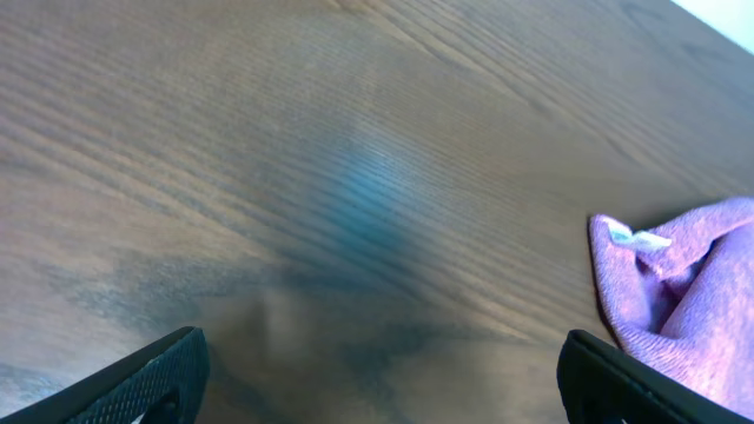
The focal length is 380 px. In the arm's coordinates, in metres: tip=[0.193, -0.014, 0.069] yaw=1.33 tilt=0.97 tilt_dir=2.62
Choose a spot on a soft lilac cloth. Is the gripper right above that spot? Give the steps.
Soft lilac cloth: at (676, 290)
Spot straight below the gripper: (303, 369)
Error right in the image ≈ 0.250 m
Error up in the image ≈ 0.058 m
Image right, in the arm's axes = (cos(yaw), sin(yaw)) = (cos(1.33), sin(1.33)) = (0.238, 0.971)
Image up, in the arm's axes = (-sin(yaw), cos(yaw)) = (-0.971, 0.238)
Move = error right × image right + error up × image up = 0.250 × (0.238, 0.971) + 0.058 × (-0.971, 0.238) = (0.003, 0.257) m
Target = tip + move = (0.193, -0.014) + (0.003, 0.257) = (0.196, 0.243) m
Length of the move = √(0.003² + 0.257²) = 0.257 m
Lined up (within 0.02 m)? 0.257 ≥ 0.02, so no
